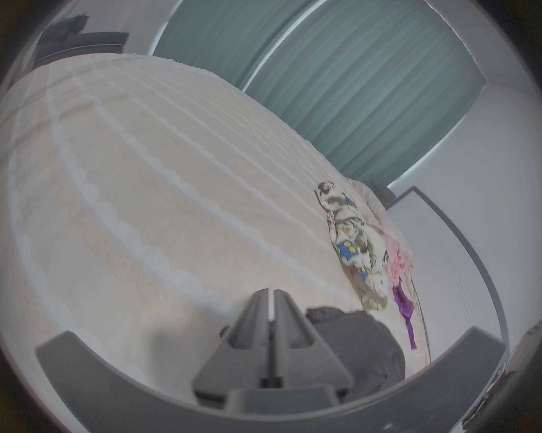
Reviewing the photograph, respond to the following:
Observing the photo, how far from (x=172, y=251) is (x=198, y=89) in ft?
1.839

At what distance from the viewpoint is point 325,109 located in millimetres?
1093

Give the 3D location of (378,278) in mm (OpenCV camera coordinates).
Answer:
(174, 99, 192)

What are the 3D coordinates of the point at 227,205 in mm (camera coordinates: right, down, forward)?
(-48, -12, 163)

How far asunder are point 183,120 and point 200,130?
3.9cm

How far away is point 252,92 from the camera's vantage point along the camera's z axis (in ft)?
3.755

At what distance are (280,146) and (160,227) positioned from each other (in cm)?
43.7

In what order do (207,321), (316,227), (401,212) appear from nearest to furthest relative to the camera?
1. (207,321)
2. (316,227)
3. (401,212)

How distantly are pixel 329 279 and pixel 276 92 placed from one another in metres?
1.540

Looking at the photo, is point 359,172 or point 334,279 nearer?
point 334,279

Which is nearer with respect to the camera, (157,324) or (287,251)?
(157,324)

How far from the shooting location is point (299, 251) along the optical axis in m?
0.195

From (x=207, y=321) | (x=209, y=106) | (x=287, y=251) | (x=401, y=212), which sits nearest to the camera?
(x=207, y=321)

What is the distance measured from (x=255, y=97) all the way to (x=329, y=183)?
1.376 m

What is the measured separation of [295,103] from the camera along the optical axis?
1.128 m

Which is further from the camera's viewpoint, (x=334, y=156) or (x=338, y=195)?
(x=334, y=156)

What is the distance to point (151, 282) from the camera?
78 millimetres

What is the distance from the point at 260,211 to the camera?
194 mm

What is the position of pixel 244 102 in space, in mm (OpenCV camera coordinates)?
(-131, -578, 618)

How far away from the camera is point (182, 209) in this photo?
0.125m

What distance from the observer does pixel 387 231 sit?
61.8 cm

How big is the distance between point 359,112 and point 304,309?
1565 mm

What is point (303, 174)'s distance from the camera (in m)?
0.409
